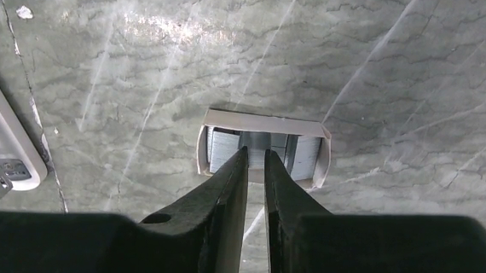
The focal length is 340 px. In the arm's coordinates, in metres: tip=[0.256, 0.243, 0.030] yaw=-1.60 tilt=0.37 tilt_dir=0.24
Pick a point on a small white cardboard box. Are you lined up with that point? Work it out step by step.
Small white cardboard box: at (228, 120)
Going straight down, the gripper lands at: (257, 143)
Error right in the image: about -0.014 m
Error up in the image: about 0.011 m
Image right, in the arm's axes = (cos(yaw), sin(yaw)) = (cos(-1.60), sin(-1.60)) = (-0.029, -1.000)
Image up, in the arm's axes = (-sin(yaw), cos(yaw)) = (1.000, -0.029)
Move = error right * image right + error up * image up = -0.014 * (-0.029, -1.000) + 0.011 * (1.000, -0.029) = (0.011, 0.014) m
Target = tip + move = (0.256, 0.243) + (0.011, 0.014) = (0.267, 0.257) m
Length of the move = sqrt(0.011^2 + 0.014^2) = 0.018 m
Lined up (within 0.02 m)? 0.018 < 0.02, so yes
